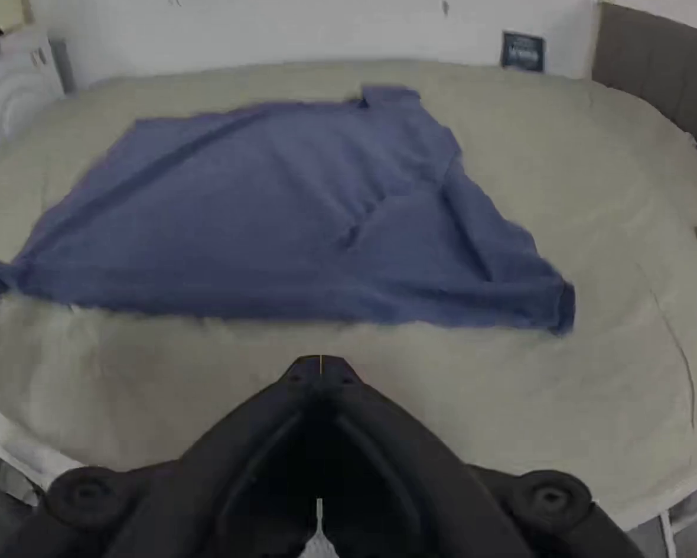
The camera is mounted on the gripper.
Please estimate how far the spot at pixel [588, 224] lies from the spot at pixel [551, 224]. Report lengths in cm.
About 5.8 centimetres.
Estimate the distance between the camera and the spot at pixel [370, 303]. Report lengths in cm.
About 27.0 centimetres.
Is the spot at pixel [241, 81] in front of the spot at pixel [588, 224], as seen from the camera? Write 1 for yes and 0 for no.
0
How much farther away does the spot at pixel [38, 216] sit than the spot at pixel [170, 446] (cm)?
About 15.1 centimetres.
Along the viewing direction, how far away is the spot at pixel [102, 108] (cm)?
About 68.1 centimetres.
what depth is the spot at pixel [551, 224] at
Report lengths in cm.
About 34.9 centimetres.
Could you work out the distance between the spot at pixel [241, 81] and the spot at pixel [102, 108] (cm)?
About 41.9 centimetres.
